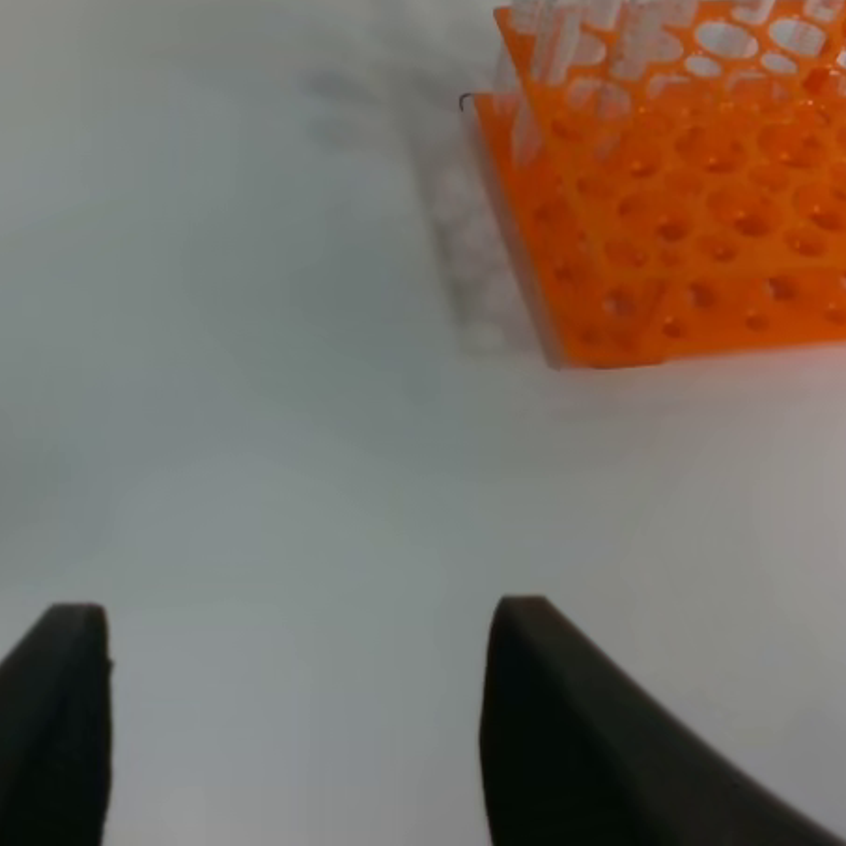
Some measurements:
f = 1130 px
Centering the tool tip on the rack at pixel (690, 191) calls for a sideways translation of 13.8 cm right.
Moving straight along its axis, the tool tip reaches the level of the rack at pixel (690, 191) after 27.8 cm.
